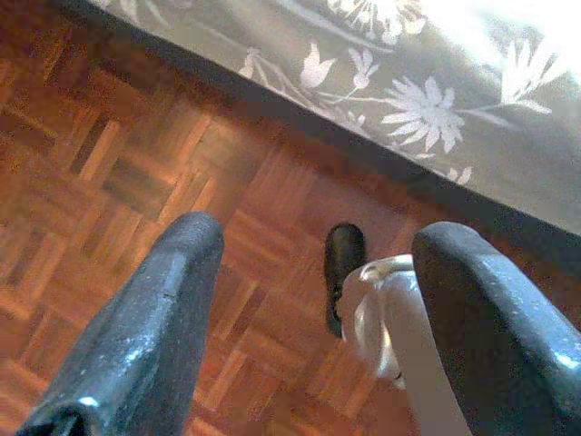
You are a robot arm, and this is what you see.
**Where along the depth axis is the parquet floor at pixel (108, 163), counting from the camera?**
699 mm

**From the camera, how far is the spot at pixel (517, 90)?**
268 mm

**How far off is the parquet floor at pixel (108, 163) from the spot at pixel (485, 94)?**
650 mm

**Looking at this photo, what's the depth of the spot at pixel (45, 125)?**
713 mm

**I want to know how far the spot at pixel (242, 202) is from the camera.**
684 mm

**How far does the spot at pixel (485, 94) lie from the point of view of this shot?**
283 mm

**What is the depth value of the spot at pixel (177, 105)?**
692 mm

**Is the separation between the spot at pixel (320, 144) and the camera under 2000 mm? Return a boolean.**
True

